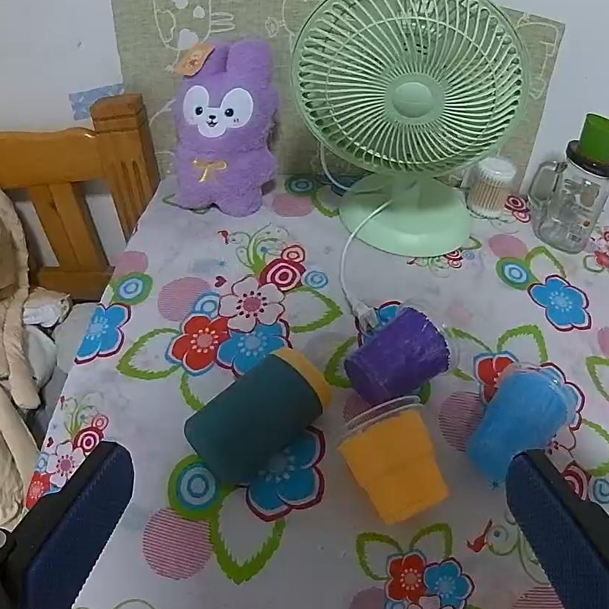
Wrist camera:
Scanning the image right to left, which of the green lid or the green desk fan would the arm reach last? the green desk fan
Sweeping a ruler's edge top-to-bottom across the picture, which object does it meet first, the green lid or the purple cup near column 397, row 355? the green lid
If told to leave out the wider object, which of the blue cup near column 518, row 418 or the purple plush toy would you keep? the blue cup
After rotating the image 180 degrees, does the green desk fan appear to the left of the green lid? no
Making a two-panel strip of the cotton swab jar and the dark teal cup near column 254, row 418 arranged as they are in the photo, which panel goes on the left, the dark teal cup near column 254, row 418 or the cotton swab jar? the dark teal cup
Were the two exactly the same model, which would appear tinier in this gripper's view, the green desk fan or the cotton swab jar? the cotton swab jar
